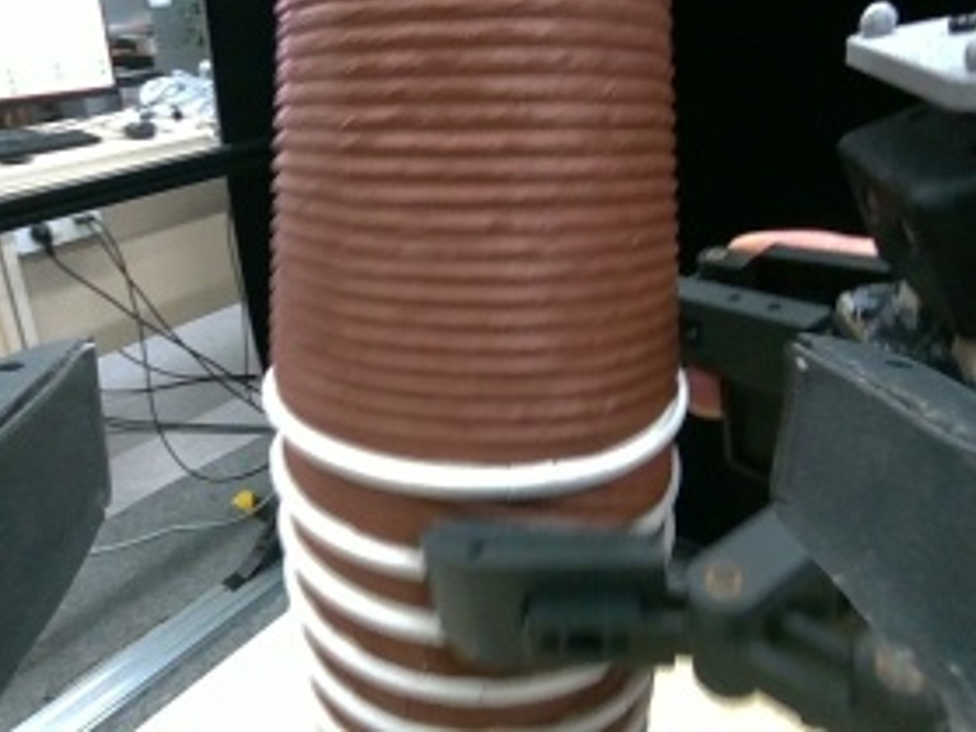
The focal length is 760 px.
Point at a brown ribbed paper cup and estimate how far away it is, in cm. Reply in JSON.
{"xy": [477, 397], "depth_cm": 12.4}
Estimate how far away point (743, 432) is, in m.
0.194
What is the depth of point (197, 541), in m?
1.547
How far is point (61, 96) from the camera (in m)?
1.693
